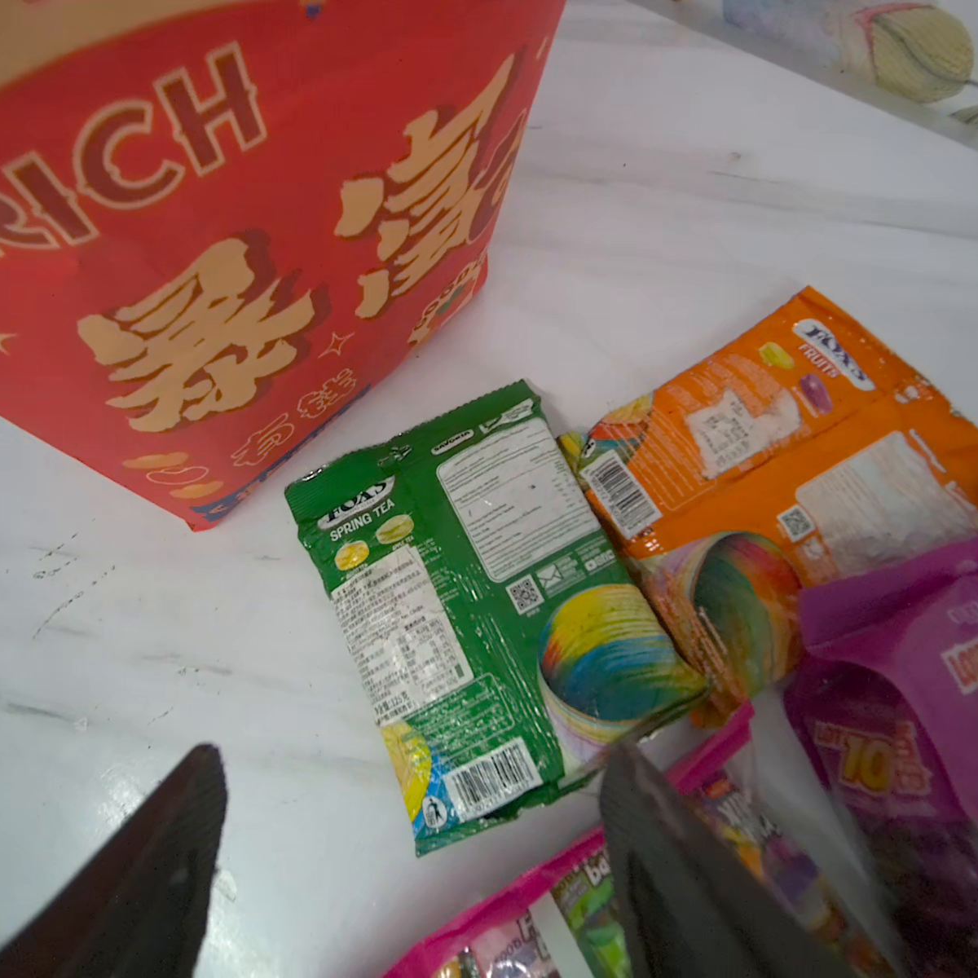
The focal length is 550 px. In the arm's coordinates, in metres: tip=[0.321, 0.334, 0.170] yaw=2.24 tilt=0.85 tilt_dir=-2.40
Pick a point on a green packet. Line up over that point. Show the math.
Green packet: at (517, 660)
Where the gripper would land: (439, 739)
Error right in the picture ≈ 0.033 m
Error up in the picture ≈ 0.029 m
Picture right, in the arm's axes = (cos(yaw), sin(yaw)) = (cos(2.24), sin(2.24)) = (-0.620, 0.784)
Picture up, in the arm's axes = (-sin(yaw), cos(yaw)) = (-0.784, -0.620)
Move = error right · picture right + error up · picture up = 0.033 · (-0.620, 0.784) + 0.029 · (-0.784, -0.620) = (-0.043, 0.008) m
New position = tip + move = (0.321, 0.334) + (-0.043, 0.008) = (0.278, 0.342) m
Distance to move = √((-0.043)² + 0.008²) = 0.044 m
Lined up already (within 0.02 m)? 0.044 ≥ 0.02, so no
